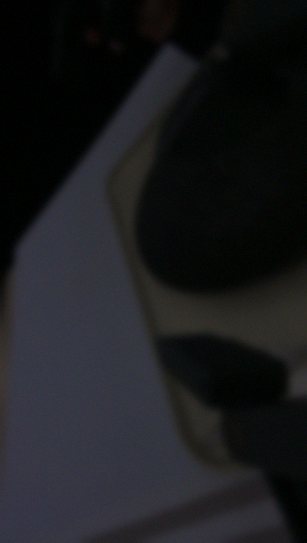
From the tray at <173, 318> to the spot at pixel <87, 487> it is 17.5 centimeters.
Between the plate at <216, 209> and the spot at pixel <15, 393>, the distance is 38.5 centimeters.
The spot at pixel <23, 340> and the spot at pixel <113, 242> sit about 23.5 centimeters from each other.
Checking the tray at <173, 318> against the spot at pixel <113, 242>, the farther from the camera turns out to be the spot at pixel <113, 242>.
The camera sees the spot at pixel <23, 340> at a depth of 45.4 centimeters.
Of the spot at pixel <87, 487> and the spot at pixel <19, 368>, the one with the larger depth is the spot at pixel <19, 368>.
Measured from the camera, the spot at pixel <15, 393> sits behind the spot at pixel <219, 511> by 23.2 centimeters.
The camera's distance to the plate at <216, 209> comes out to 24.7 centimeters.
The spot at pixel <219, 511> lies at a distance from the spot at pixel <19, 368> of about 35.5 centimeters.
